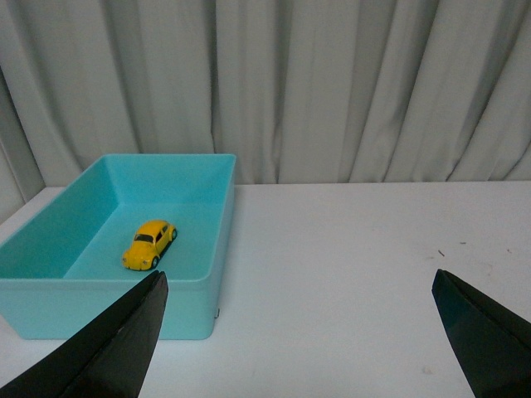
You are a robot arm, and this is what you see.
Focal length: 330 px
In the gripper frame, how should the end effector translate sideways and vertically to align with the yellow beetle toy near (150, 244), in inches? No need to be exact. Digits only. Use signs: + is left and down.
6, 8
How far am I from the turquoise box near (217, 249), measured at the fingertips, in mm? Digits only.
270
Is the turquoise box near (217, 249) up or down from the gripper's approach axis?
down
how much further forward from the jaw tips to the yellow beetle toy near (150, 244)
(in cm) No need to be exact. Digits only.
28
